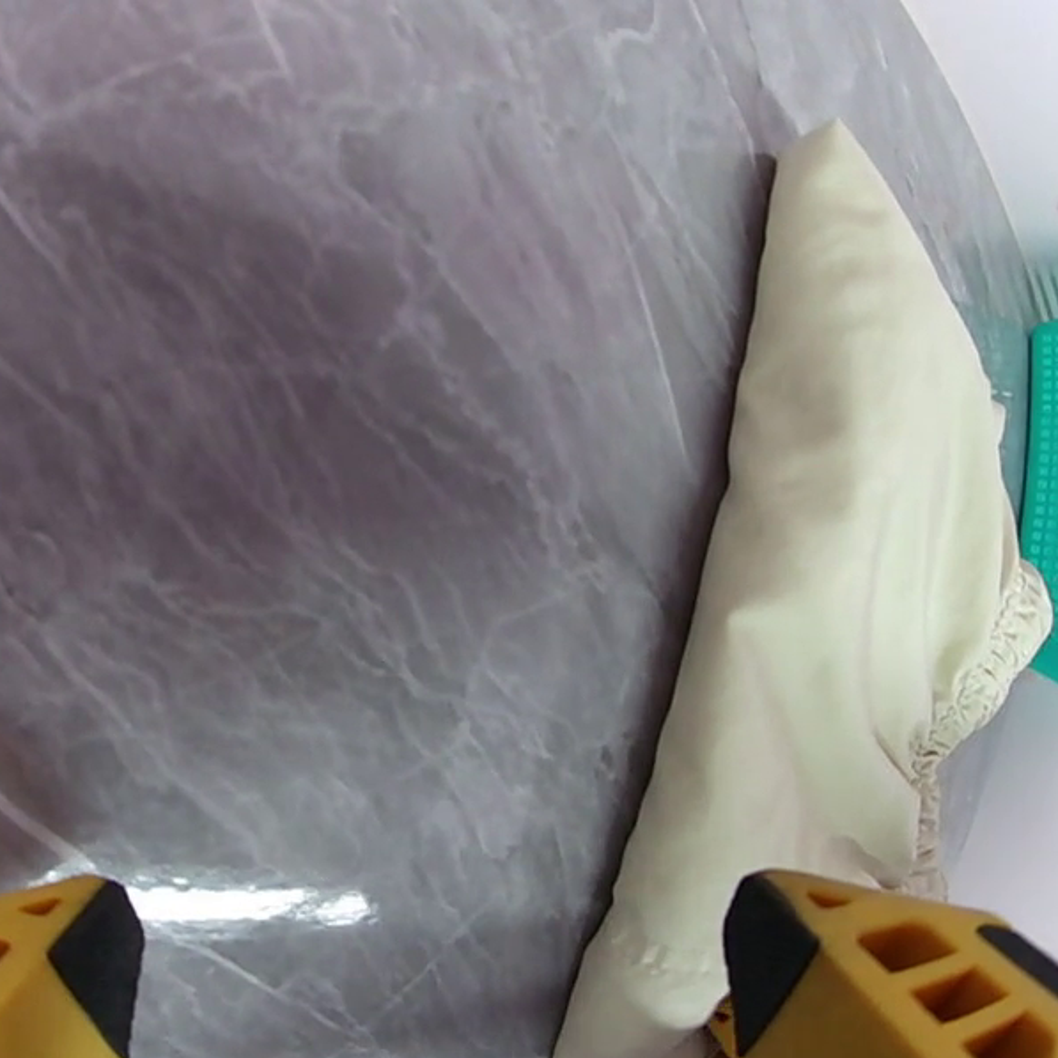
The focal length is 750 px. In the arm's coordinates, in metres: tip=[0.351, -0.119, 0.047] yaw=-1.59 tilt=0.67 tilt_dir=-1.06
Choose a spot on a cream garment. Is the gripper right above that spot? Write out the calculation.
Cream garment: at (871, 615)
Going straight down, the gripper lands at: (313, 803)
Gap right in the image ≈ 0.137 m
Gap up in the image ≈ 0.021 m
Image right, in the arm's axes = (cos(yaw), sin(yaw)) = (cos(-1.59), sin(-1.59)) = (-0.019, -1.000)
Image up, in the arm's axes = (-sin(yaw), cos(yaw)) = (1.000, -0.019)
Move = gap right · image right + gap up · image up = 0.137 · (-0.019, -1.000) + 0.021 · (1.000, -0.019) = (0.018, -0.137) m
Target = tip + move = (0.351, -0.119) + (0.018, -0.137) = (0.369, -0.256) m
Distance to move = √(0.018² + (-0.137)²) = 0.138 m
Lined up (within 0.02 m)? 0.138 ≥ 0.02, so no
